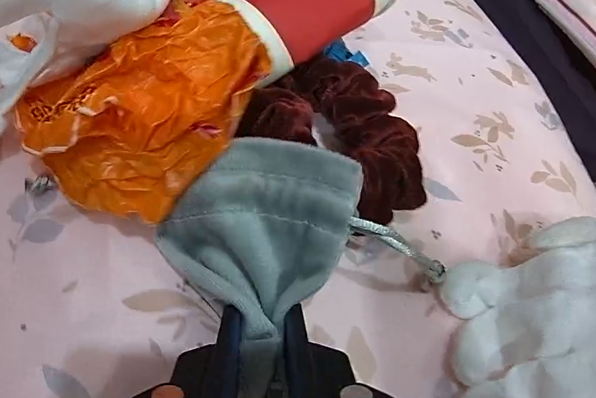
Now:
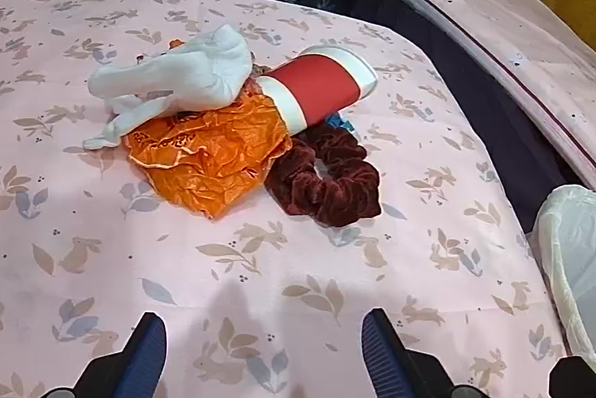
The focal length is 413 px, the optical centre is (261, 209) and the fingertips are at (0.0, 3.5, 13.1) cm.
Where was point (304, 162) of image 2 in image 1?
[294, 125]
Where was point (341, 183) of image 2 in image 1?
[361, 159]
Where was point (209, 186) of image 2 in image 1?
[139, 168]
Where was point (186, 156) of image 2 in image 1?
[88, 121]
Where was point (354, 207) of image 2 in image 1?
[386, 199]
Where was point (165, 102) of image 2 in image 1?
[50, 38]
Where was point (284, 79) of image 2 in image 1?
out of view
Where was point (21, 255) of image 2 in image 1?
out of view
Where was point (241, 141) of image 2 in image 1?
[184, 79]
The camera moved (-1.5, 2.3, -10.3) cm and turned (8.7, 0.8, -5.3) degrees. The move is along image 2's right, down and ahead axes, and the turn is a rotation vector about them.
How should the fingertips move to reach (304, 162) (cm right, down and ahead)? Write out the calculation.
Match in image 1: (294, 125)
Lens distortion: small
Corrected for the turn = (294, 125) rotated by (-8.7, -0.8, 5.3) degrees = (292, 192)
Parallax in y = 192 - 162 = 30 px
Pixels from centre = 192 - 209 = -17 px
Depth = (focal length * move down - pixels from centre * move ahead) / parallax = (413 * 2.3 - (-17) * (-10.3)) / 30 = (949.9 - 175.1) / 30 = 774.8 / 30 = 25.8 cm
Right of the camera = (x - centre x) * depth / focal length = (304 - 261) * 25.8 / 413 = 2.7 cm
Down from the camera = (y - centre y) * depth / focal length = (162 - 209) * 25.8 / 413 = -2.9 cm
From the fingertips = (right, down, depth) - fingertips = (2.7, -2.9, 25.8) - (0.0, 3.5, 13.1) = (2.7, -6.4, 12.7) cm
Would closing now pinch that exact spot? no
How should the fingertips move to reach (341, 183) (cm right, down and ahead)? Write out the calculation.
Match in image 1: (361, 159)
Lens distortion: small
Corrected for the turn = (361, 159) rotated by (-8.7, -0.8, 5.3) degrees = (356, 231)
Parallax in y = 231 - 183 = 48 px
Pixels from centre = 231 - 209 = 22 px
Depth = (focal length * move down - pixels from centre * move ahead) / parallax = (413 * 2.3 - 22 * (-10.3)) / 48 = (949.9 - (-226.6)) / 48 = 1176.5 / 48 = 24.5 cm
Right of the camera = (x - centre x) * depth / focal length = (341 - 261) * 24.5 / 413 = 4.7 cm
Down from the camera = (y - centre y) * depth / focal length = (183 - 209) * 24.5 / 413 = -1.5 cm
From the fingertips = (right, down, depth) - fingertips = (4.7, -1.5, 24.5) - (0.0, 3.5, 13.1) = (4.7, -5.0, 11.4) cm
Would closing now pinch that exact spot? no
